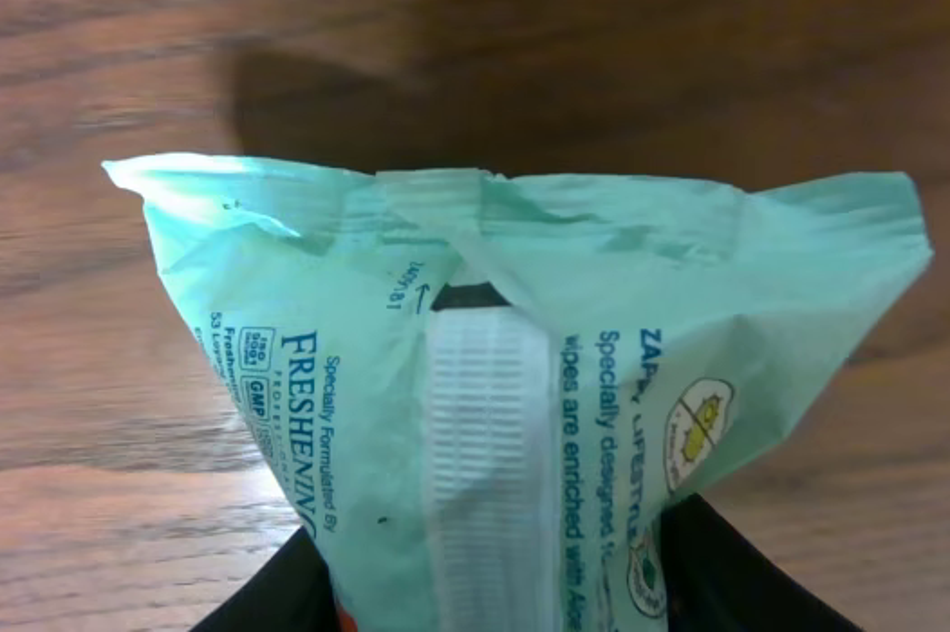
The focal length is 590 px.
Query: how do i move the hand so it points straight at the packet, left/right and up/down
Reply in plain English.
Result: 1 millimeter to the left and 33 millimeters up, then it's aligned.
